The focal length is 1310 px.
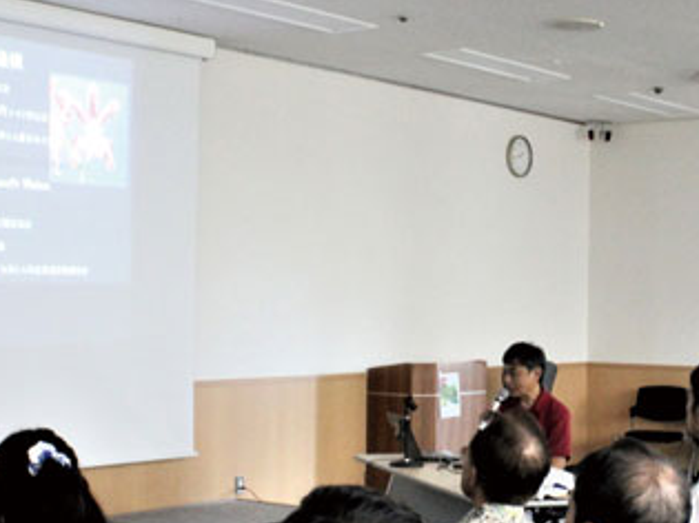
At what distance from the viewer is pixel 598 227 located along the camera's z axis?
1204 centimetres

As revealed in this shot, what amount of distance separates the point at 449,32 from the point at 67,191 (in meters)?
2.37

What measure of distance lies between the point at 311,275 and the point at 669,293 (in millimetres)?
3896

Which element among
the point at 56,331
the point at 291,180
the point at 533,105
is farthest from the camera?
the point at 533,105

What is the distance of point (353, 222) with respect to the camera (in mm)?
9538

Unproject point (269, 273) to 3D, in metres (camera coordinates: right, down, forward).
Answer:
(-0.52, 0.09, 8.96)

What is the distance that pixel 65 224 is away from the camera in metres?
7.68

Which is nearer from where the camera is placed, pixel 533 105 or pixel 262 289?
pixel 262 289

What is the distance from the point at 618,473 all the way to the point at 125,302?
5.72m

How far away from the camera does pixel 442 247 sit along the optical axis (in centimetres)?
1032

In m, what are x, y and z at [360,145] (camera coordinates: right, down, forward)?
(0.09, -0.84, 9.61)

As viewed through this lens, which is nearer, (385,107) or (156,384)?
(156,384)

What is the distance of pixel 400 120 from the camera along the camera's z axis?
392 inches

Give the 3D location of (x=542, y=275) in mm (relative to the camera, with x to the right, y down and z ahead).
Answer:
(1707, 123, 11482)

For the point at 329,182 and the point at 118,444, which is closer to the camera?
the point at 118,444

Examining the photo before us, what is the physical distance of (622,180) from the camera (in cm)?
1187

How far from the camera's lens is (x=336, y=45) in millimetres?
8367

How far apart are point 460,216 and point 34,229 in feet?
13.1

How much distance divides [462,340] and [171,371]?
2999mm

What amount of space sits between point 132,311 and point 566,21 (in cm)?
308

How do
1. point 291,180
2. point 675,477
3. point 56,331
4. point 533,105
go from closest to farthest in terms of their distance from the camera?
point 675,477 → point 56,331 → point 291,180 → point 533,105

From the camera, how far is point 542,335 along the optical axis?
11.4 metres

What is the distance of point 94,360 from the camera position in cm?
785
